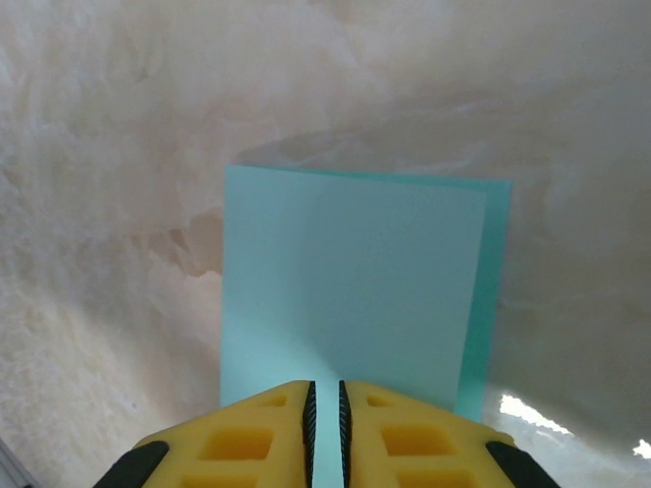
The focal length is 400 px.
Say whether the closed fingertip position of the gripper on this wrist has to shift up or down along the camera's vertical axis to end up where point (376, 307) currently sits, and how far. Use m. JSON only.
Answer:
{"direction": "up", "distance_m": 0.020}

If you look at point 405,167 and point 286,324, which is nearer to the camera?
point 405,167

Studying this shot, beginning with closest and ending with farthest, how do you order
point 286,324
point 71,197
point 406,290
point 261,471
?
point 261,471 → point 406,290 → point 286,324 → point 71,197

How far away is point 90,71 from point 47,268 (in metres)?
0.155

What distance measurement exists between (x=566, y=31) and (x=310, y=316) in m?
0.090

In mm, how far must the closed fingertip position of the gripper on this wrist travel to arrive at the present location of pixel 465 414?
35

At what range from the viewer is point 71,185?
0.756ft

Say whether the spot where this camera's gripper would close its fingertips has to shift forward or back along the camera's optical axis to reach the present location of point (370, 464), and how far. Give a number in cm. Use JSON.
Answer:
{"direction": "back", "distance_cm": 3.6}

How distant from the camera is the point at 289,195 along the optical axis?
12.1 cm

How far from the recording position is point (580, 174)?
81 mm

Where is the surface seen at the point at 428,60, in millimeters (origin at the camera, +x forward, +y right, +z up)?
(95, 25, 45)

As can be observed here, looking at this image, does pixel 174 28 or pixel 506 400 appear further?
pixel 174 28

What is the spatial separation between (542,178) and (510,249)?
1.7 centimetres

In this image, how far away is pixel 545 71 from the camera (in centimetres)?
8.1

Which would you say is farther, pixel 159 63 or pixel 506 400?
pixel 159 63

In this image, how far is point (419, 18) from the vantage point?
0.095m

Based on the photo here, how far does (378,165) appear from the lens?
10.8 centimetres

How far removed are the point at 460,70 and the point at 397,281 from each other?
5.1 centimetres

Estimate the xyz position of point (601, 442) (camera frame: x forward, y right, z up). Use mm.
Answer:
(87, 61, -43)

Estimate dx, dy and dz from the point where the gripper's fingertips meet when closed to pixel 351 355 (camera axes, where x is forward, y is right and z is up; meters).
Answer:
(0.015, 0.006, 0.006)

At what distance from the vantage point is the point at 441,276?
92mm

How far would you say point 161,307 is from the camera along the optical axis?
0.630 feet

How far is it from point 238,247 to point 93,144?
12.4 cm

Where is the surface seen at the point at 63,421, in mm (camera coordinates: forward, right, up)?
(319, -211, -139)

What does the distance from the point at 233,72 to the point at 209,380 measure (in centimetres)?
12.8

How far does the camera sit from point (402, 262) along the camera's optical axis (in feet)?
0.320

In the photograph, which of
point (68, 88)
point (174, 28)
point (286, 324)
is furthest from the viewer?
point (68, 88)
